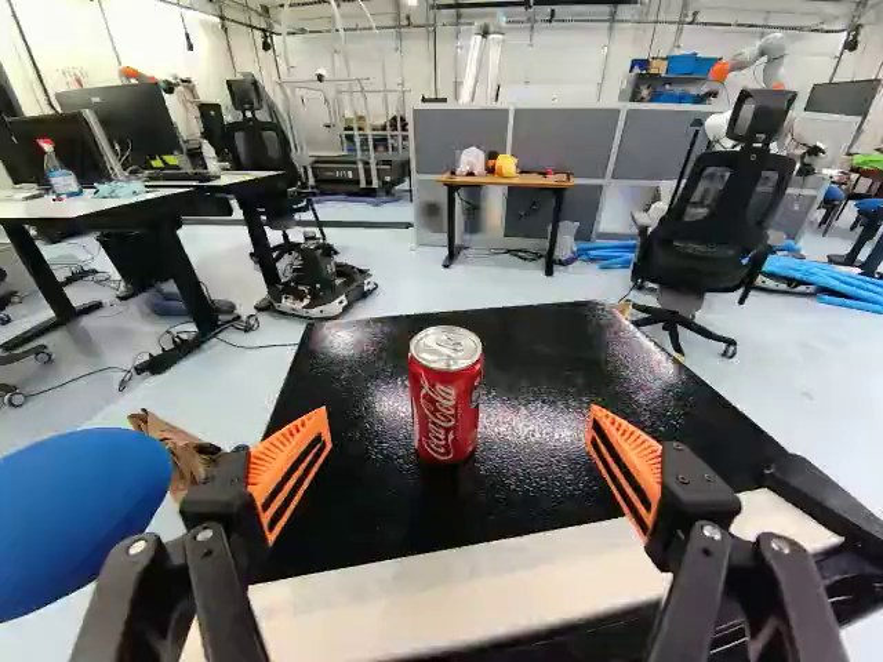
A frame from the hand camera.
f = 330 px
- how far is it the pale strip to the small wooden table
[A] 250.0 cm [B] 479.2 cm [C] 918.5 cm
- A
- I'd like to know the width of the red drink can.
[A] 5.2 cm [B] 1.4 cm [C] 0.7 cm [D] 2.7 cm
- A
- What depth would a depth sensor at the camera report for the red drink can?
[A] 23.7 cm [B] 85.4 cm [C] 45.0 cm [D] 162.1 cm
- A
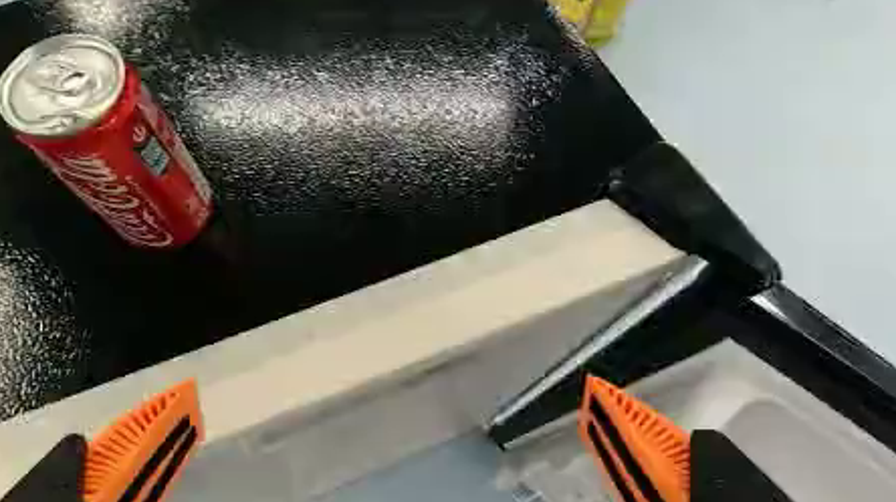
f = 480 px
- What depth would a depth sensor at the camera report for the red drink can?
[A] 6.6 cm [B] 14.6 cm [C] 9.8 cm [D] 21.6 cm
- D
